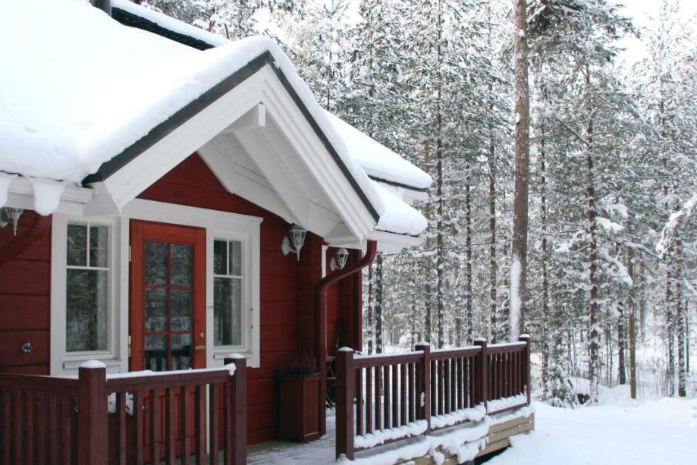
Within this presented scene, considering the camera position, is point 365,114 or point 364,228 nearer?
point 364,228

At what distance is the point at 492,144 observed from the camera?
2025cm

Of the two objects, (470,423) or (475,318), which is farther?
(475,318)

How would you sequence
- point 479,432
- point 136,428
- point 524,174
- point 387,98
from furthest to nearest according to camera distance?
point 387,98 → point 524,174 → point 479,432 → point 136,428

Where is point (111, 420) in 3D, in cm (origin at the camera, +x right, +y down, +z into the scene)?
(-140, 111, 397)

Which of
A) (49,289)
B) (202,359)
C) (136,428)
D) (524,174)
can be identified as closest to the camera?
(136,428)

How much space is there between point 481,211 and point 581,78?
7.07 m

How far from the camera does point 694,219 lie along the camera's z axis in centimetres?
2162

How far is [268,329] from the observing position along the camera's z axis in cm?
682

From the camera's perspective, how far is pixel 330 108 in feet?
63.3

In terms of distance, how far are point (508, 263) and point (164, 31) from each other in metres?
20.3

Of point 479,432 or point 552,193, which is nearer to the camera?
point 479,432

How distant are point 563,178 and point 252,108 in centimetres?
1650

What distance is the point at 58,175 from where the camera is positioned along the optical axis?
370 cm

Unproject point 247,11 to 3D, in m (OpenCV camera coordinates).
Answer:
(-2.47, -5.38, 16.99)

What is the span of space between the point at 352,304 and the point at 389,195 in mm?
1508

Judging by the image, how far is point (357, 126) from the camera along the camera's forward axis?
19.0m

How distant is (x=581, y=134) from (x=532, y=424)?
1241 centimetres

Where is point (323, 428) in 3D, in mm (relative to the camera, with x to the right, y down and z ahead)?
(-257, 2008, 6997)

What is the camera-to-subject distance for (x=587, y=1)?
14308 mm

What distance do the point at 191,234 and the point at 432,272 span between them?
1575 centimetres

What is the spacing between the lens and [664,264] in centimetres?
2113

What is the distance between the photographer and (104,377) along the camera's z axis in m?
3.67
